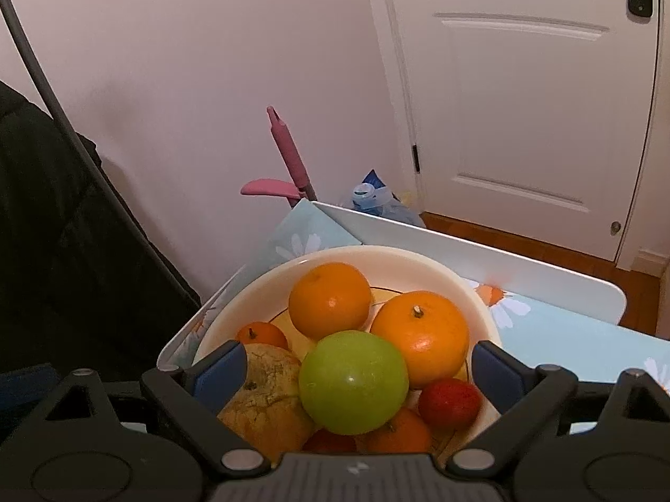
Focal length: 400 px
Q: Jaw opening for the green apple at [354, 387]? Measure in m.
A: 0.056
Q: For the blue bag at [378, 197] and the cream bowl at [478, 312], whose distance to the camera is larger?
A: blue bag
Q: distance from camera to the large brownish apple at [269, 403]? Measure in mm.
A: 190
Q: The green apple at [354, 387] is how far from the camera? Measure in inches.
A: 7.1
